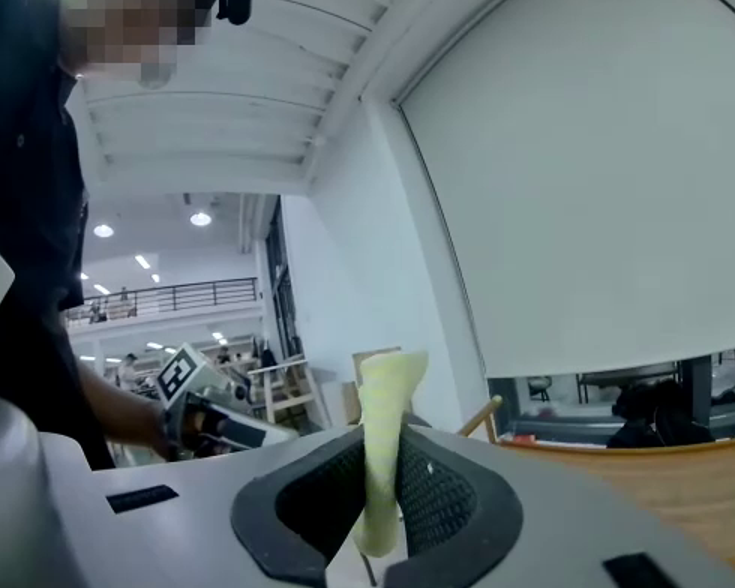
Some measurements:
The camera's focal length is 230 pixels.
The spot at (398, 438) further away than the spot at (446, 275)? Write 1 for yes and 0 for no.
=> 0
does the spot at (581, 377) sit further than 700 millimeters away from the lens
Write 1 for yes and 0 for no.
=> 1
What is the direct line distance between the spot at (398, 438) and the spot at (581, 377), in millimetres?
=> Roughly 1866 millimeters.
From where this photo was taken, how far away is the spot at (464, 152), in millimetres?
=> Roughly 1003 millimeters.
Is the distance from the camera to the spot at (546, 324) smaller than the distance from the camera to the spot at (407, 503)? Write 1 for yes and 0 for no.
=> 0
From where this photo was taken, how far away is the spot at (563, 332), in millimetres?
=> Roughly 683 millimeters.
